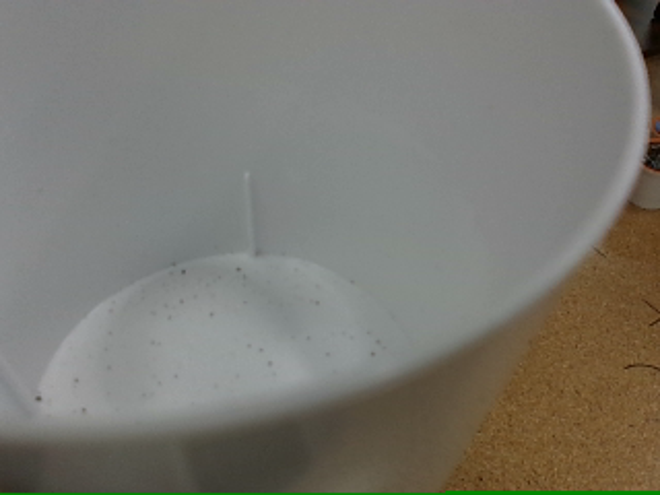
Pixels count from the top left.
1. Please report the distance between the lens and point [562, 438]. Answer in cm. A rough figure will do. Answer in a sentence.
Point [562, 438] sits 38 centimetres from the camera.
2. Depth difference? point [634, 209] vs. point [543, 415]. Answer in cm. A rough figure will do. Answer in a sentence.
Measured from the camera, point [634, 209] sits behind point [543, 415] by 15 centimetres.
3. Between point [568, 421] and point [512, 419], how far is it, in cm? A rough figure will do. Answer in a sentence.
The 3D distance between point [512, 419] and point [568, 421] comes to 3 centimetres.
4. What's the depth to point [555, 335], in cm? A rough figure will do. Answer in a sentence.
In camera coordinates, point [555, 335] has a depth of 44 centimetres.
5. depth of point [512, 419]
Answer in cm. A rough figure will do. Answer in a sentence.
Point [512, 419] lies at roughly 39 centimetres from the camera.
